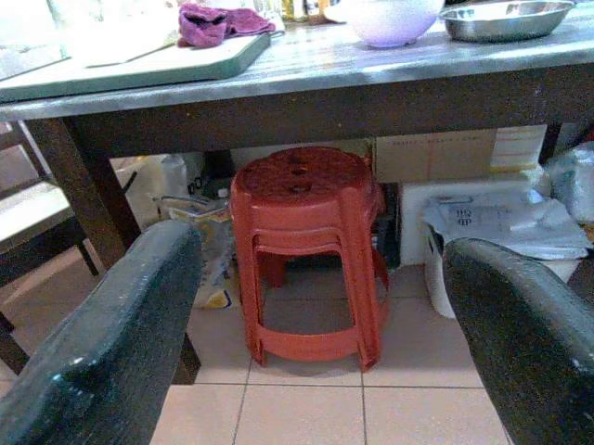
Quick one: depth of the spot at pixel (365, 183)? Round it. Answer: approx. 76 centimetres
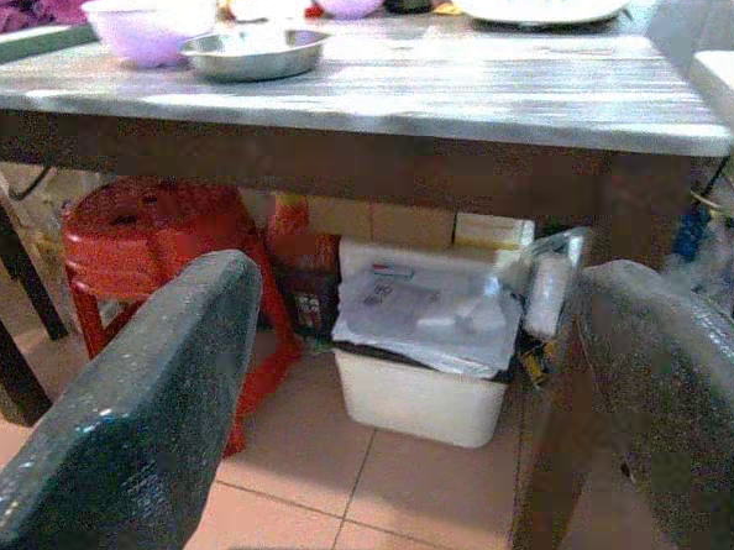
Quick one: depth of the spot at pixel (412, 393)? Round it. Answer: approx. 93 centimetres
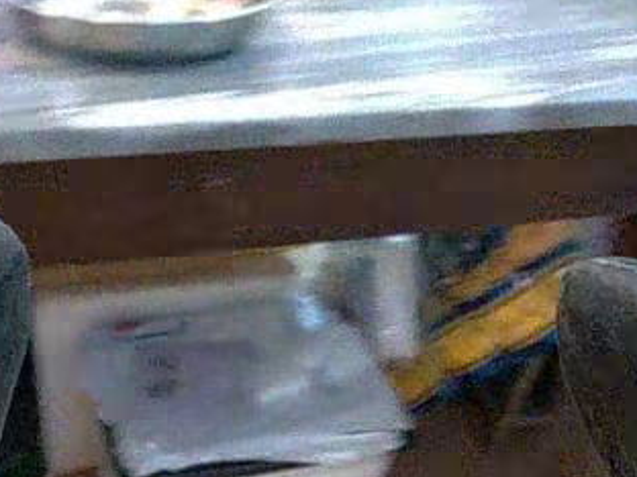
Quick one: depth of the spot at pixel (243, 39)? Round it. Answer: approx. 47 centimetres
